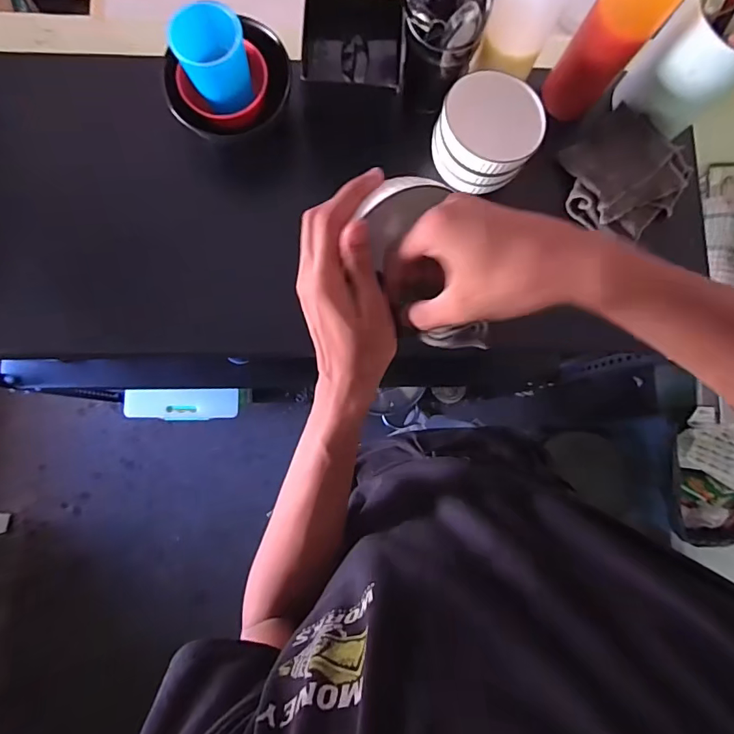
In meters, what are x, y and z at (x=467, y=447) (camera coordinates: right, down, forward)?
(0.122, 0.097, 0.557)

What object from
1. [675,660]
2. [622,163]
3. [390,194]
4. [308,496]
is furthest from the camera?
[622,163]

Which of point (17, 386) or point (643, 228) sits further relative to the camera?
point (17, 386)

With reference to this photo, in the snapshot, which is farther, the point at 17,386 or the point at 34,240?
the point at 17,386

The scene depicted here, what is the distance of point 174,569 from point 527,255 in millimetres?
1527

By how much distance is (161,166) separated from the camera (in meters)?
0.73

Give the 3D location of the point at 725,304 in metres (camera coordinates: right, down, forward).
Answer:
(0.209, -0.037, 0.268)

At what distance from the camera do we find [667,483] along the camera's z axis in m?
1.14

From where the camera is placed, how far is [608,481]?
1.26m

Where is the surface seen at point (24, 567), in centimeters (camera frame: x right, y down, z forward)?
(-110.1, 64.3, 147.8)

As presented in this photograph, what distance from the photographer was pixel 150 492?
157.5 centimetres

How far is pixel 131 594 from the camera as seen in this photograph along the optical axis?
146.1 cm

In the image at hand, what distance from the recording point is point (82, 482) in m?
1.53

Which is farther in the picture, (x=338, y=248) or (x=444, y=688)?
(x=338, y=248)

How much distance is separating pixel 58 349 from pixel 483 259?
0.62 metres

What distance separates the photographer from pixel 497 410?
5.281 feet

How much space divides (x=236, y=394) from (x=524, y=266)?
102.9 centimetres

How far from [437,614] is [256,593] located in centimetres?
21.7

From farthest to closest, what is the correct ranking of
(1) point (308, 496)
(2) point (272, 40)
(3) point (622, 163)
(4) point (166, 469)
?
(4) point (166, 469)
(3) point (622, 163)
(2) point (272, 40)
(1) point (308, 496)

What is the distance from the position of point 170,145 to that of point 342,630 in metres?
0.75

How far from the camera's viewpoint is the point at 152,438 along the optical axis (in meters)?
1.57

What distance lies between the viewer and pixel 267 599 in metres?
0.40

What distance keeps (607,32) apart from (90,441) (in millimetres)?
1715
